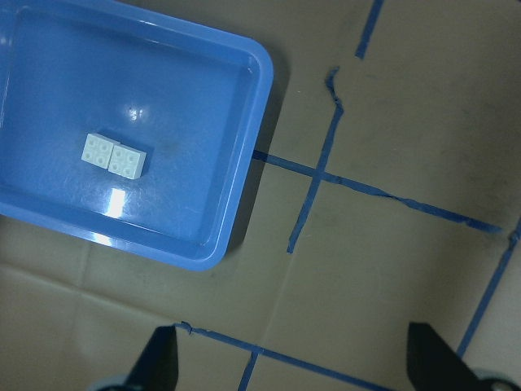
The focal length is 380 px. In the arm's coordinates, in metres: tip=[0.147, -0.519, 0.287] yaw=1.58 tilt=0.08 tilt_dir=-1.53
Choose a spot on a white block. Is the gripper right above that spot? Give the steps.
White block: pixel (127, 160)
Spot straight below the gripper: (293, 215)
Offset right in the image ≈ -0.191 m
Offset up in the image ≈ 0.070 m
Image right, in the arm's axes = (cos(yaw), sin(yaw)) = (cos(1.58), sin(1.58)) = (-0.009, 1.000)
Image up, in the arm's axes = (-sin(yaw), cos(yaw)) = (-1.000, -0.009)
Move = offset right × image right + offset up × image up = -0.191 × (-0.009, 1.000) + 0.070 × (-1.000, -0.009) = (-0.068, -0.192) m
Goal = tip + move = (0.147, -0.519) + (-0.068, -0.192) = (0.079, -0.711) m
Distance to move = √((-0.068)² + (-0.192)²) = 0.204 m
Lined up (within 0.02 m)? 0.204 ≥ 0.02, so no
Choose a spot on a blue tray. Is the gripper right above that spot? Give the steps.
Blue tray: pixel (176, 89)
Spot straight below the gripper: (293, 215)
Offset right in the image ≈ -0.134 m
Offset up in the image ≈ 0.151 m
Image right, in the arm's axes = (cos(yaw), sin(yaw)) = (cos(1.58), sin(1.58)) = (-0.009, 1.000)
Image up, in the arm's axes = (-sin(yaw), cos(yaw)) = (-1.000, -0.009)
Move = offset right × image right + offset up × image up = -0.134 × (-0.009, 1.000) + 0.151 × (-1.000, -0.009) = (-0.150, -0.135) m
Goal = tip + move = (0.147, -0.519) + (-0.150, -0.135) = (-0.003, -0.654) m
Distance to move = √((-0.150)² + (-0.135)²) = 0.202 m
Lined up (within 0.02 m)? 0.202 ≥ 0.02, so no
